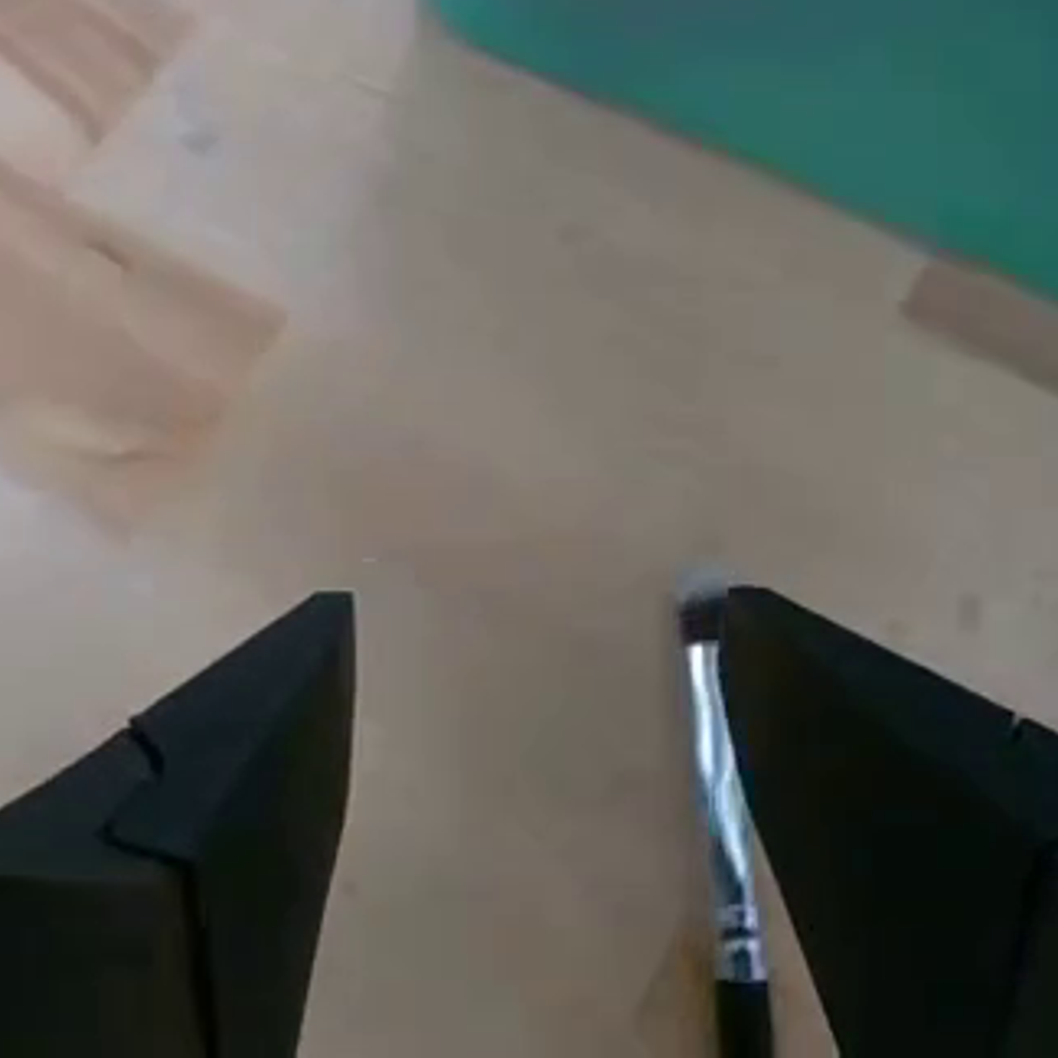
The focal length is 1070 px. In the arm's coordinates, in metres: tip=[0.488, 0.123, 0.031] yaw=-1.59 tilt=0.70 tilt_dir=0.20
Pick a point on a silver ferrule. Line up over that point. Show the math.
Silver ferrule: at (739, 942)
Where the gripper would land: (590, 685)
Error right in the picture ≈ 0.018 m
Error up in the picture ≈ -0.033 m
Picture right, in the arm's axes = (cos(yaw), sin(yaw)) = (cos(-1.59), sin(-1.59)) = (-0.019, -1.000)
Picture up, in the arm's axes = (-sin(yaw), cos(yaw)) = (1.000, -0.019)
Move = error right × picture right + error up × picture up = 0.018 × (-0.019, -1.000) + (-0.033) × (1.000, -0.019) = (-0.033, -0.017) m
New position = tip + move = (0.488, 0.123) + (-0.033, -0.017) = (0.455, 0.106) m
Length of the move = √((-0.033)² + (-0.017)²) = 0.037 m
Lined up already (within 0.02 m)? 0.037 ≥ 0.02, so no
